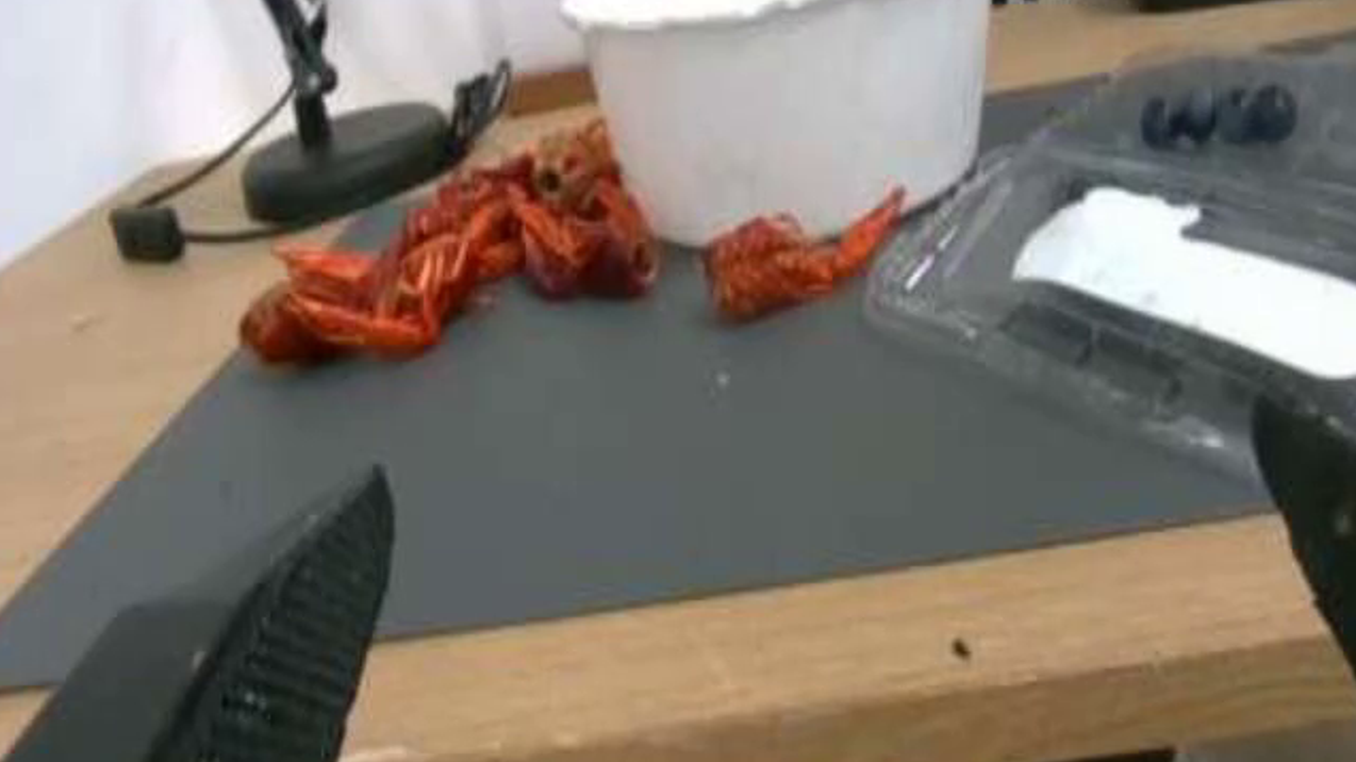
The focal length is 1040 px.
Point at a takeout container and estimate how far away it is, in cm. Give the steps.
Location: (790, 67)
Edge pixels: (607, 121), (984, 40)
Apparent size = sqrt((984 - 607)^2 + (121 - 40)^2) = 386 px
Real size: about 18.0 cm
Depth = focal length * real size / apparent size = 1040 * 18.0 / 386 = 48.5 cm
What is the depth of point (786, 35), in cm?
43.6
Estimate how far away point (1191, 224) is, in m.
0.356
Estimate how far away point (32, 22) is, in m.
0.848
